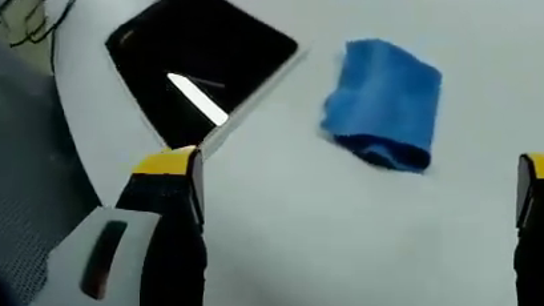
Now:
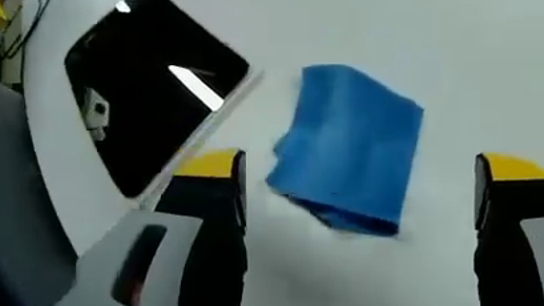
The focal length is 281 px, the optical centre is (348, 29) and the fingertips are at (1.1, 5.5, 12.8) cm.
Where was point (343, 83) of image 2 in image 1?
[380, 53]
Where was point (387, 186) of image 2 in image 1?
[418, 127]
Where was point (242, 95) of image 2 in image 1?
[292, 66]
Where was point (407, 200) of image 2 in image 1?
[435, 138]
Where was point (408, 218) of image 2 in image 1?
[435, 158]
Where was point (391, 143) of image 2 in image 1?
[419, 97]
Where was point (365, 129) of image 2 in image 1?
[399, 87]
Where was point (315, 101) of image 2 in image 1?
[357, 67]
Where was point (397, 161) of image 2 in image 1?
[424, 110]
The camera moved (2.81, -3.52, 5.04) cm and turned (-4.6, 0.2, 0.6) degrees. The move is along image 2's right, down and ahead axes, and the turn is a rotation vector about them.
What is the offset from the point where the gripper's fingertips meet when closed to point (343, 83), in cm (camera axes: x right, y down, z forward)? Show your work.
Same point in image 1: (380, 53)
Lens distortion: small
Without the rotation = (380, 53) rotated by (4.6, -0.2, -0.6) degrees = (379, 30)
Parallax in y = 30 − 83 = -53 px
Pixels from centre = 30 − 29 = 1 px
Depth = (focal length × move down − pixels from centre × move ahead) / parallax = (281 × (-3.52) − 1 × 5.04) / (-53) = (-989.12 − 5.04) / (-53) = -994.16 / (-53) = 18.8 cm
Right of the camera = (x − centre x) × depth / focal length = (343 − 348) × 18.8 / 281 = -0.3 cm
Down from the camera = (y − centre y) × depth / focal length = (83 − 29) × 18.8 / 281 = 3.6 cm
Offset = (right, down, depth) − fingertips = (-0.3, 3.6, 18.8) − (1.1, 5.5, 12.8) = (-1.4, -1.9, 6.0) cm
Is that point where the fingertips would close? no
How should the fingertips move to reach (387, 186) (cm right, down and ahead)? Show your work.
Same point in image 1: (418, 127)
Lens distortion: too large to triangulate
Depth by eye ≈ 14.3 cm
Right of the camera ≈ 2.3 cm
Down from the camera ≈ 9.1 cm
Offset = (right, down, depth) − fingertips = (2.3, 9.1, 14.3) − (1.1, 5.5, 12.8) = (1.2, 3.6, 1.5) cm
Is that point where the fingertips would close? no
